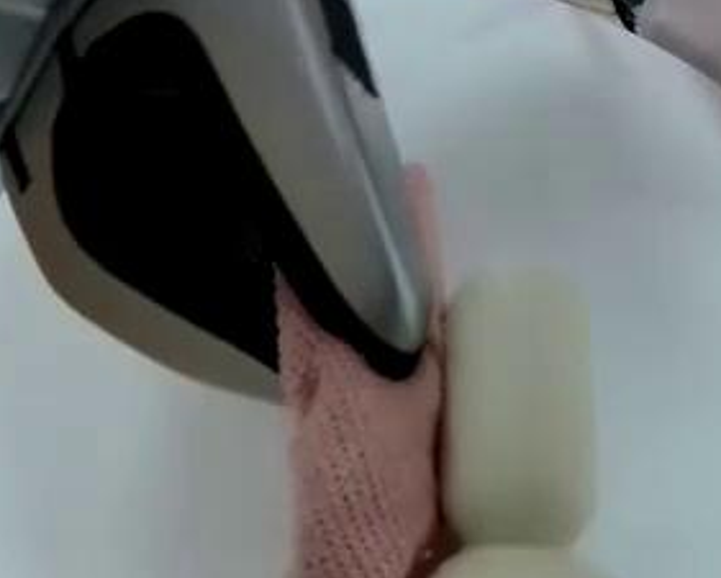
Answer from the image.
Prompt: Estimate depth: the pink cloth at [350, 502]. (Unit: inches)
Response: The depth is 2.5 inches.

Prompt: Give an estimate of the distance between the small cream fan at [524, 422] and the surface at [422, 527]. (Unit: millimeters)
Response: Around 36 millimeters.

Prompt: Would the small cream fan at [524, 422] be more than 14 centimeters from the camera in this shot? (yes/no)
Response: no

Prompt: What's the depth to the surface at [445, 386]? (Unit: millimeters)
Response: Depth: 94 millimeters.

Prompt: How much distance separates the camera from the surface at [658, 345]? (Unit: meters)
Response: That's 0.101 meters.

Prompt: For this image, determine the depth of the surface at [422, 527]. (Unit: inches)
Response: Its depth is about 3.1 inches.

